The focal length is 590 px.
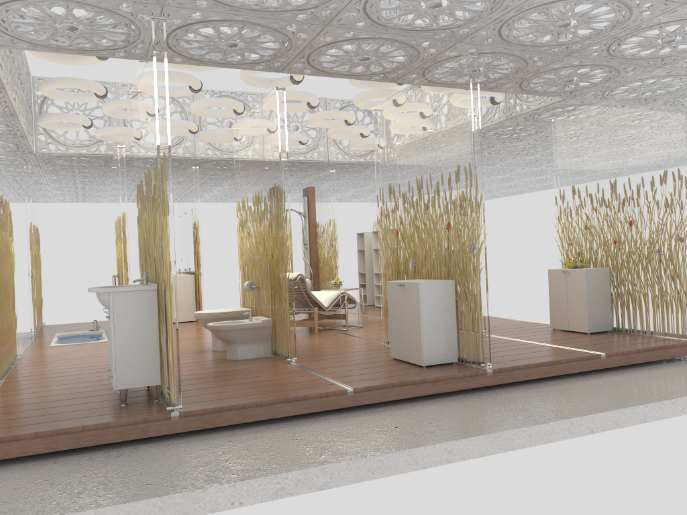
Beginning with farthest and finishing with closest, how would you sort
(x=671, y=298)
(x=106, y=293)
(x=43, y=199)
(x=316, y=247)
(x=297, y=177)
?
(x=43, y=199), (x=297, y=177), (x=316, y=247), (x=671, y=298), (x=106, y=293)

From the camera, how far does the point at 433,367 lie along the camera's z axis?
5072 mm

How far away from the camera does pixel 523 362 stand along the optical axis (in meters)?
5.11

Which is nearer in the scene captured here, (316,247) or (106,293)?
(106,293)

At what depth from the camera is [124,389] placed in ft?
13.5

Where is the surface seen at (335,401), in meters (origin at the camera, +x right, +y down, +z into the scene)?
(-0.06, 1.03, 4.26)

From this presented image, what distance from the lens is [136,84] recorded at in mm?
5027

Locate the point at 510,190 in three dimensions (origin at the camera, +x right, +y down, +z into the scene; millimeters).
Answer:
(4946, -2000, 17649)

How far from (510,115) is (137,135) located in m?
5.28

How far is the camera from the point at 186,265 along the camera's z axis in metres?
10.8

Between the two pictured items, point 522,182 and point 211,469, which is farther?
point 522,182

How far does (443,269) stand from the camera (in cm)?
535

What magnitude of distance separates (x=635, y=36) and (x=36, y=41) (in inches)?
198

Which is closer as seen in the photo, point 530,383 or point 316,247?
point 530,383

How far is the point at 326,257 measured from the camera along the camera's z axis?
11.3 m

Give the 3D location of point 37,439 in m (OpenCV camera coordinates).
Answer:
(-1.80, 1.07, 3.51)

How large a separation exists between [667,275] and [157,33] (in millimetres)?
5294

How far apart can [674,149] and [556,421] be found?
356 centimetres

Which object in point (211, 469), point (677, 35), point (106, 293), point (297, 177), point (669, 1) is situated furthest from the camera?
point (297, 177)

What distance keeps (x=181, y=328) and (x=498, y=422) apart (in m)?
6.21

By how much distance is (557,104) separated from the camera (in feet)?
24.6

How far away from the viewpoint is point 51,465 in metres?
3.43

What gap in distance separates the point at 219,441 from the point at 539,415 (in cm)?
213
